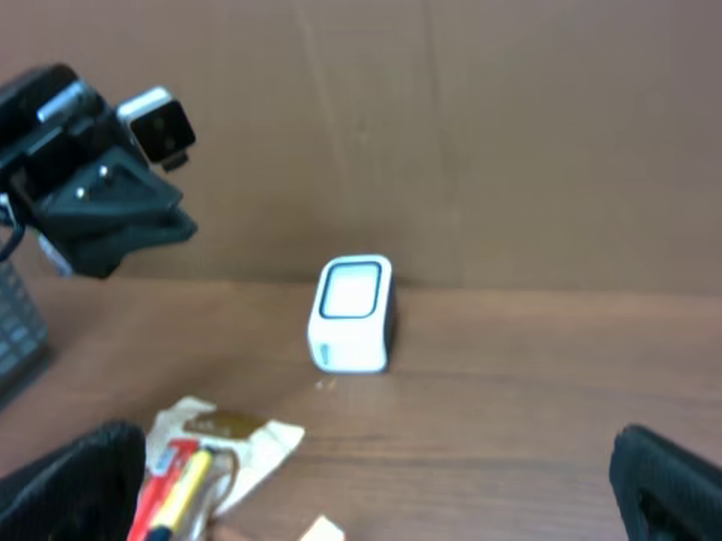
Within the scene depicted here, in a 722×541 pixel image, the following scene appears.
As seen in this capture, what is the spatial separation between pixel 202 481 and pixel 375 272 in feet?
0.934

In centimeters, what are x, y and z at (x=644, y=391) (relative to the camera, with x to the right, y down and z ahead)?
(27.3, 11.6, 45.6)

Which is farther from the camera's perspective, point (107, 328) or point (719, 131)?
point (107, 328)

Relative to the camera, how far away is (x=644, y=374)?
1.549ft

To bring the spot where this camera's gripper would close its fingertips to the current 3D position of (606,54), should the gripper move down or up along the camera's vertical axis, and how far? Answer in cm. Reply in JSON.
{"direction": "up", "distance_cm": 24.1}

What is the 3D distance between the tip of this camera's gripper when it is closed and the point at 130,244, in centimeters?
26.5

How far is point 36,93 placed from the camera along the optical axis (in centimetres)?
36.3

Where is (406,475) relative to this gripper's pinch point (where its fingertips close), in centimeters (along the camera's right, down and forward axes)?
(3.9, 15.3, 34.9)

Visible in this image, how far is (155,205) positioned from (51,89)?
0.553 ft

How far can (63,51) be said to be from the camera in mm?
700

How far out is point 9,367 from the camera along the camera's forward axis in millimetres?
664

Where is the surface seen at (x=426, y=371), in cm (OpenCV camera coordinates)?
(7.4, 11.4, 54.7)

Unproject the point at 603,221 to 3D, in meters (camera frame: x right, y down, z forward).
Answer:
(0.278, -0.056, 0.544)

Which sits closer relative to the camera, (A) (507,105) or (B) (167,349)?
(A) (507,105)

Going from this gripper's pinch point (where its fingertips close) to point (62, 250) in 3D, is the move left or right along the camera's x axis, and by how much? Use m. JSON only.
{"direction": "left", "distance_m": 0.193}

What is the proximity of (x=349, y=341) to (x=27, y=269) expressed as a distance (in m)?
0.822

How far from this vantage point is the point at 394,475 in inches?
17.59

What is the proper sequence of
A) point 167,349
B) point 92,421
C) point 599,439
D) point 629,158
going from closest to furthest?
1. point 599,439
2. point 629,158
3. point 92,421
4. point 167,349

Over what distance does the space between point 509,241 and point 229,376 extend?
0.389 meters

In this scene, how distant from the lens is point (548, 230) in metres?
0.576

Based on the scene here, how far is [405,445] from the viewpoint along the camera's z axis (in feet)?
1.550

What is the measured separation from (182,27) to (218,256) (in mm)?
351

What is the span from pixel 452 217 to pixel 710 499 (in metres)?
0.563

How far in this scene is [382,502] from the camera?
0.428m

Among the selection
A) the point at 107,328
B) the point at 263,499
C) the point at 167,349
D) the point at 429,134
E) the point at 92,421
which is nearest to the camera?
the point at 263,499

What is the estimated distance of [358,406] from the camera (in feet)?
1.730

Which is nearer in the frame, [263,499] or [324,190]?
[263,499]
